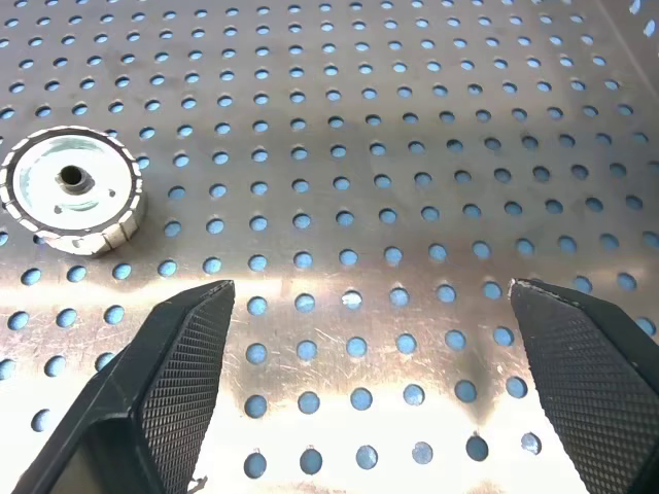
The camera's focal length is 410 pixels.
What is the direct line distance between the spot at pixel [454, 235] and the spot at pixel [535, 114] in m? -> 0.084 m
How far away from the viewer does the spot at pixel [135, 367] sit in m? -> 0.063 m
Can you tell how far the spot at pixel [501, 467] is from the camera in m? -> 0.135 m
